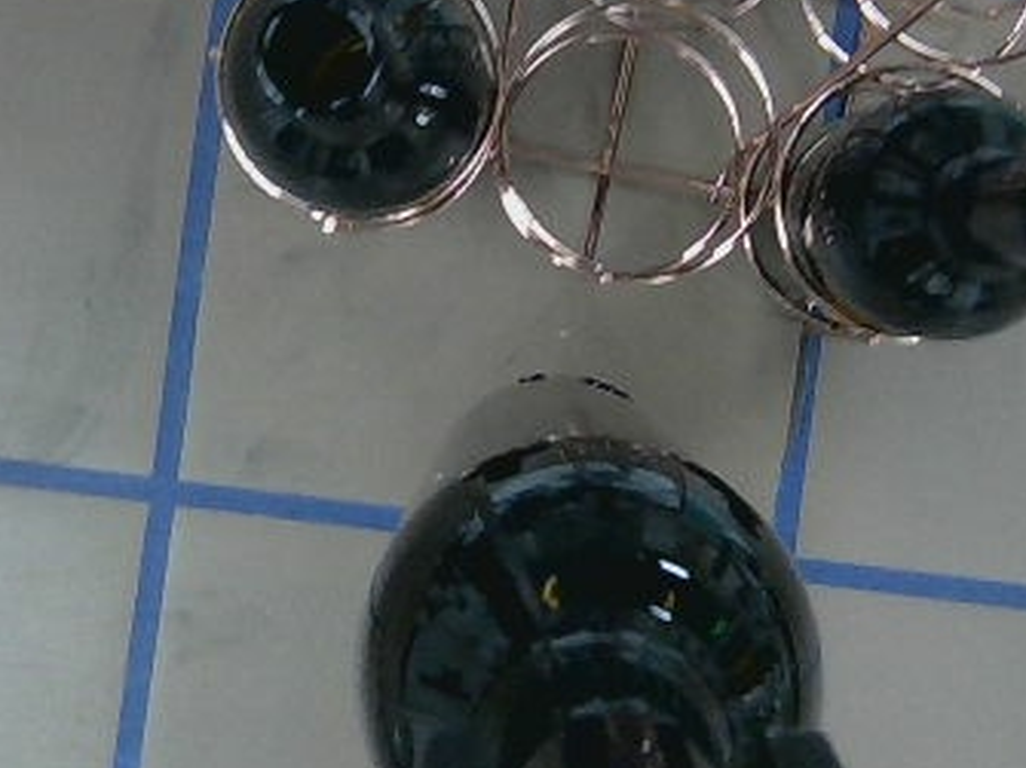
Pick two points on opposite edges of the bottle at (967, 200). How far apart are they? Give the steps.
Real size ≈ 6.6 cm
Opposite edges: (927, 93), (1012, 320)
Size in pixels = √((1012 - 927)² + (320 - 93)²) = 242 px
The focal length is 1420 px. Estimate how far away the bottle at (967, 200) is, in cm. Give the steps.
Depth = focal length · real size / size in pixels = 1420 · 6.6 / 242 = 38.7 cm
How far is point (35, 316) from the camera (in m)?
0.534
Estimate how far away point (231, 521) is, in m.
0.537
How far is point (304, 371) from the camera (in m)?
0.538
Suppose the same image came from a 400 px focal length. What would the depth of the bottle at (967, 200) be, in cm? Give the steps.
Depth = focal length · real size / size in pixels = 400 · 6.6 / 242 = 10.9 cm
